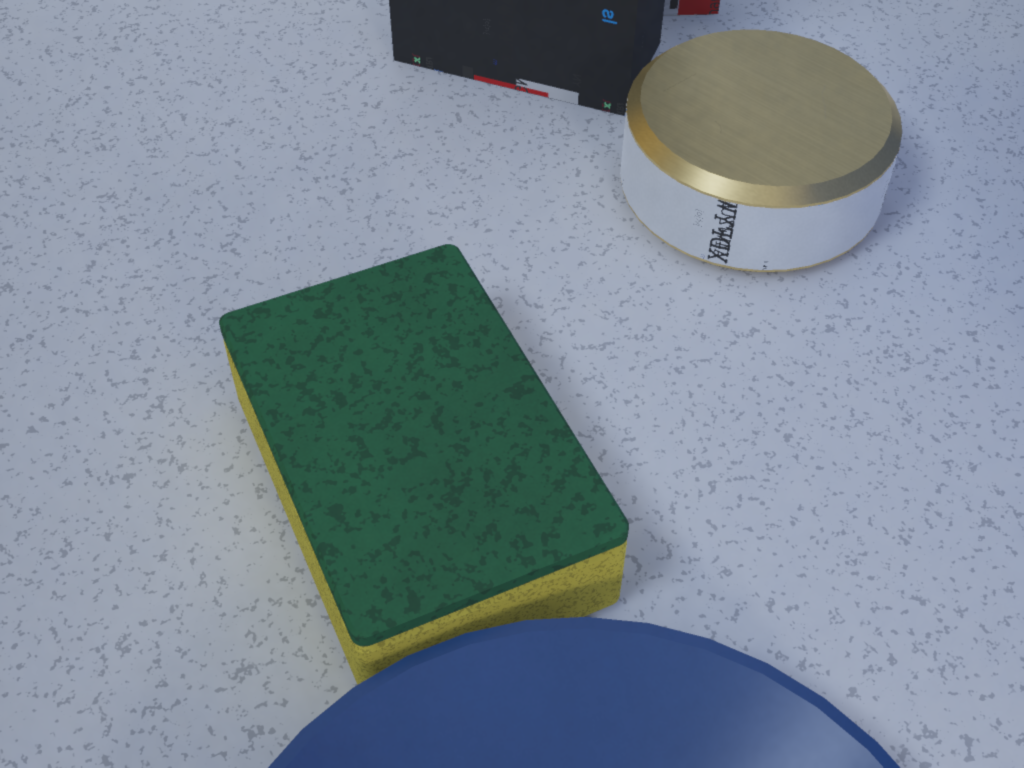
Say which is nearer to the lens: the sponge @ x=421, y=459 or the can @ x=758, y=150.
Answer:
Of the two, the sponge @ x=421, y=459 and the can @ x=758, y=150, the one nearest the camera is the sponge.
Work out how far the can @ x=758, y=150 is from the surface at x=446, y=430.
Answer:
Measured point to point, the can @ x=758, y=150 and the surface at x=446, y=430 are 0.138 metres apart.
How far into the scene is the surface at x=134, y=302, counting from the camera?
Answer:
The camera sees the surface at x=134, y=302 at a depth of 0.385 metres.
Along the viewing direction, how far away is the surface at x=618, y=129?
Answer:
From where the picture was taken, the surface at x=618, y=129 is about 0.438 metres away.
